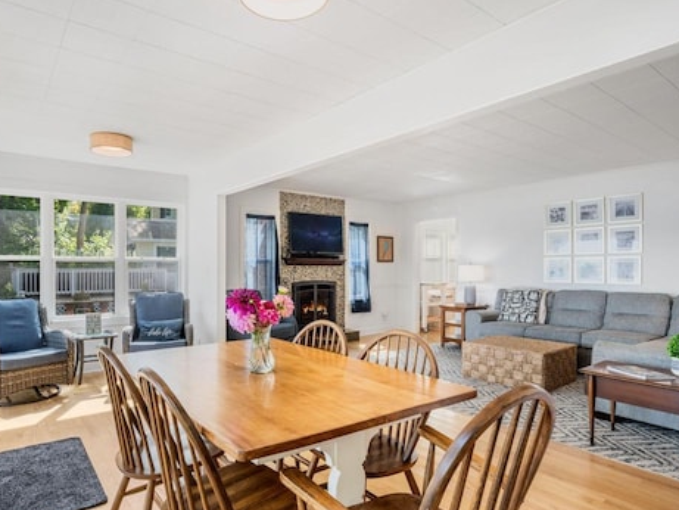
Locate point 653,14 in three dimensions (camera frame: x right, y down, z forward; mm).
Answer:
(1206, -931, 1907)

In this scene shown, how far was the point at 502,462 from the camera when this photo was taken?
93 centimetres

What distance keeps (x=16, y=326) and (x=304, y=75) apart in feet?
11.3

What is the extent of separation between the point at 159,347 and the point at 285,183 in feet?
9.53

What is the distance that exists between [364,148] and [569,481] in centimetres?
236

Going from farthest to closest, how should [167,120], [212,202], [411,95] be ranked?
[212,202] → [167,120] → [411,95]

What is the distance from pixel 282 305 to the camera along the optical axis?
6.56 feet

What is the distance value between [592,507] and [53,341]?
4270 mm

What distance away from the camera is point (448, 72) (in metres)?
2.61

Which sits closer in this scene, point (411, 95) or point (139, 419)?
point (139, 419)

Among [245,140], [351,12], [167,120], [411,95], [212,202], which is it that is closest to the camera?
[351,12]

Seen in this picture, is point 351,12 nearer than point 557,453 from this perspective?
Yes

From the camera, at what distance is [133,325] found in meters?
4.65

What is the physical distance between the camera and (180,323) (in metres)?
4.80

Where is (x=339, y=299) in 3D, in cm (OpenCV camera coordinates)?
(-3, 74, 729)

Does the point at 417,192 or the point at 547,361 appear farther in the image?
the point at 417,192

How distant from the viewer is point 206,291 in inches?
206

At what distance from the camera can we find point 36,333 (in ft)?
13.0

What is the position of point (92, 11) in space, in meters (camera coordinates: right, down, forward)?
(-1.17, -1.15, 2.05)

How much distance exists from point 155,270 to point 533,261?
5.19 meters

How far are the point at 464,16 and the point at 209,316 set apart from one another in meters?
4.07

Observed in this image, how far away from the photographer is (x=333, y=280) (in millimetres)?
7216

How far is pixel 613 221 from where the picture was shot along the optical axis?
596 cm
